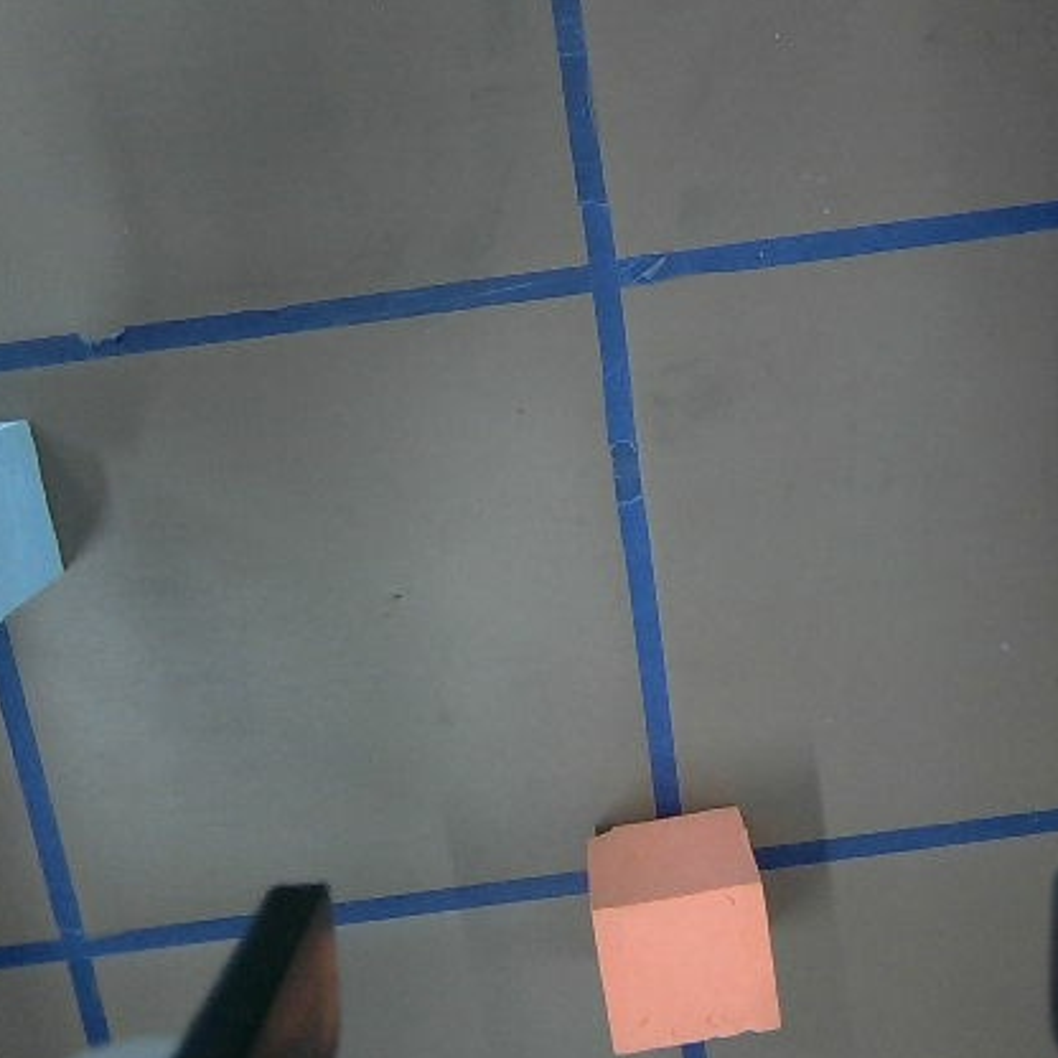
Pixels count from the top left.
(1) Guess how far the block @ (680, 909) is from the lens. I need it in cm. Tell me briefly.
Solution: I'd estimate 42 cm.
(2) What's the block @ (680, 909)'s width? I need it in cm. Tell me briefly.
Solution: Approximately 6 cm.
